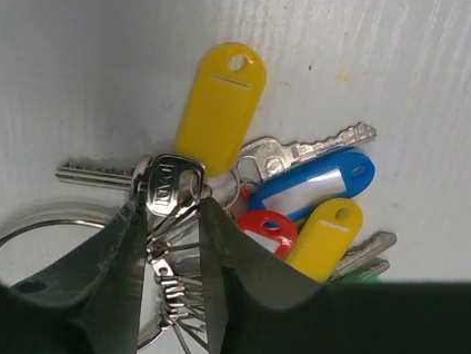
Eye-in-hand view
Question: Which direction, left or right, in the image should the silver key at 359,257 be carried to place it onto the long yellow tag at 231,79?
1. left 2. right
Answer: 1. left

Question: If this image were a map with north pointing up, which of the silver key at 359,257 or the long yellow tag at 231,79 would lie further north?
1. the silver key 2. the long yellow tag
Answer: 2. the long yellow tag

Question: If a pointer landed on the silver key at 359,257 when it was meant for the red-tagged key at 268,227, which direction would correct it, left or right?
1. right 2. left
Answer: 2. left

